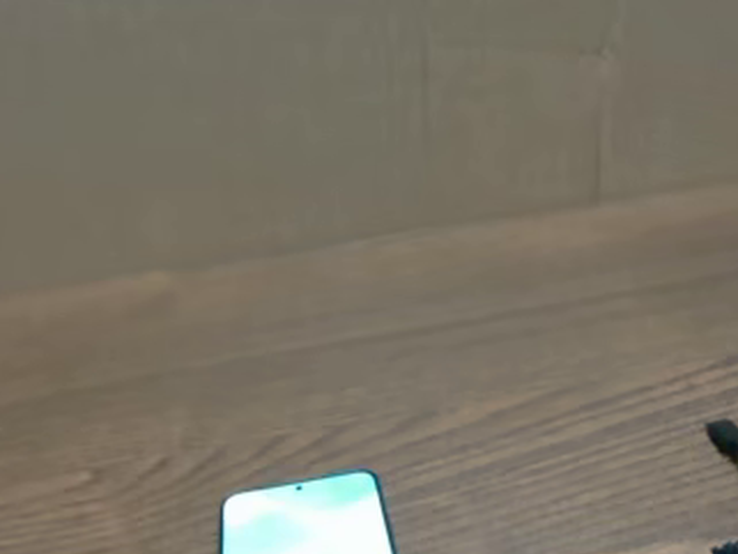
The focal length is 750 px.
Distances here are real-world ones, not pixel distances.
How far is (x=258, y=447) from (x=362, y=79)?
1.040 feet

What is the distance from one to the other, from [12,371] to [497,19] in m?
0.437

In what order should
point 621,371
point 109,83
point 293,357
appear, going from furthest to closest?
point 109,83 → point 293,357 → point 621,371

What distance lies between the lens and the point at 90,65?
55.4 centimetres

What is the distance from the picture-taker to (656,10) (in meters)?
0.606

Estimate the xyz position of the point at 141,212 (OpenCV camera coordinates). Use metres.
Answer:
(-0.182, -0.051, 0.601)

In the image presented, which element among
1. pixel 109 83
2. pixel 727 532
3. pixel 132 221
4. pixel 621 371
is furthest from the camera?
pixel 132 221

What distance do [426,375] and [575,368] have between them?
8.6cm

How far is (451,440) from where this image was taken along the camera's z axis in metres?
0.382

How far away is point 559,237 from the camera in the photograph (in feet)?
1.956

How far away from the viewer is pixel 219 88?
0.576 meters

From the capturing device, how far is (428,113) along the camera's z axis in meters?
0.609

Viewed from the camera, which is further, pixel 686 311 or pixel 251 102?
pixel 251 102

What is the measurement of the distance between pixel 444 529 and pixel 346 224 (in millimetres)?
348

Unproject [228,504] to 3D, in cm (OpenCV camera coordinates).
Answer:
(-6.6, 10.7, 34.3)

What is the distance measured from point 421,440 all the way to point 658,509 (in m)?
0.118

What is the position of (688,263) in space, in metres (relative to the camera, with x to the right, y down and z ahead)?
(0.228, -0.009, 0.537)

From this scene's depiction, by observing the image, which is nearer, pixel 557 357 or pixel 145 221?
pixel 557 357

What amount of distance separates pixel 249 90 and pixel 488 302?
0.802 feet

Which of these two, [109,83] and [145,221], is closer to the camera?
[109,83]

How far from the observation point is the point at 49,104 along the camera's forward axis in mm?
559

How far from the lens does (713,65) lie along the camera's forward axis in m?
0.631

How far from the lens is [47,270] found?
607mm
